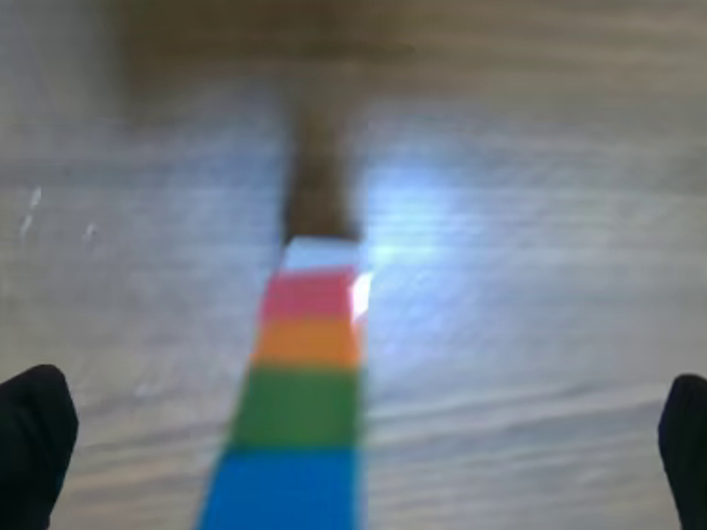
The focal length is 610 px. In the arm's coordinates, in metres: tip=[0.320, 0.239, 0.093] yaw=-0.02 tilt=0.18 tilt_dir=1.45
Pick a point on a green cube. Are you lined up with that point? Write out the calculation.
Green cube: pixel (300, 404)
Spot straight below the gripper: (364, 207)
Gap right in the image ≈ -0.013 m
Gap up in the image ≈ -0.013 m
Image right, in the arm's axes = (cos(yaw), sin(yaw)) = (cos(-0.02), sin(-0.02)) = (1.000, -0.020)
Image up, in the arm's axes = (-sin(yaw), cos(yaw)) = (0.020, 1.000)
Move = gap right × image right + gap up × image up = -0.013 × (1.000, -0.020) + (-0.013) × (0.020, 1.000) = (-0.013, -0.013) m
Goal = tip + move = (0.320, 0.239) + (-0.013, -0.013) = (0.307, 0.226) m
Length of the move = √((-0.013)² + (-0.013)²) = 0.018 m
Lined up (within 0.02 m)? 0.018 < 0.02, so yes
